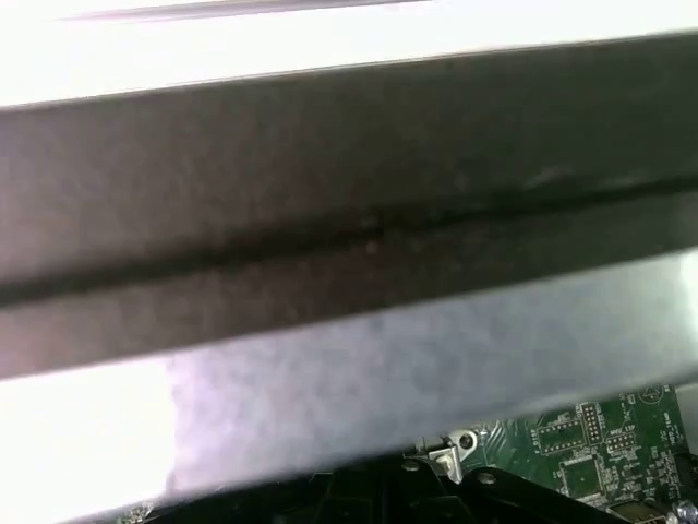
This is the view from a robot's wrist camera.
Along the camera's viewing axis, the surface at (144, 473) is 0.055 m out.
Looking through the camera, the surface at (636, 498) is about 0.177 m away.
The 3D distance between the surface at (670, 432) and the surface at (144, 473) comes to 0.213 m.
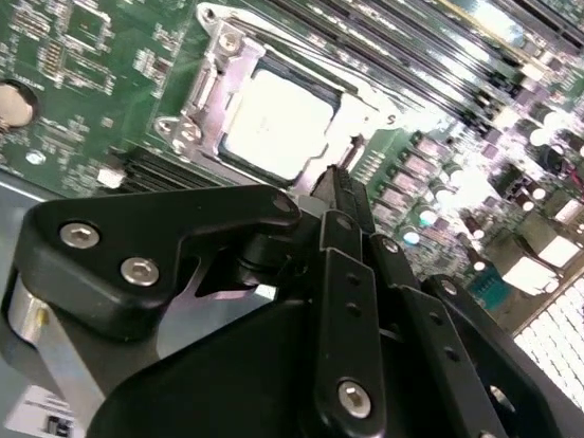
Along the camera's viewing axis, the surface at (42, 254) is 0.070 m out.
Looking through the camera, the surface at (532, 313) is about 0.219 m away.
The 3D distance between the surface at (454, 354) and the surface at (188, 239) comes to 0.061 m.
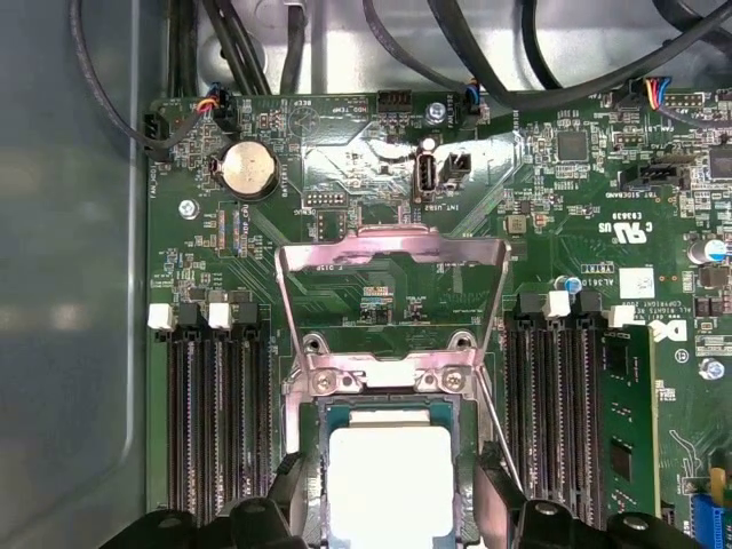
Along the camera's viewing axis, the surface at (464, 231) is 0.172 m out.
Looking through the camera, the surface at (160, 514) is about 0.102 m away.
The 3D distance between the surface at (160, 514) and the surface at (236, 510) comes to 0.017 m.
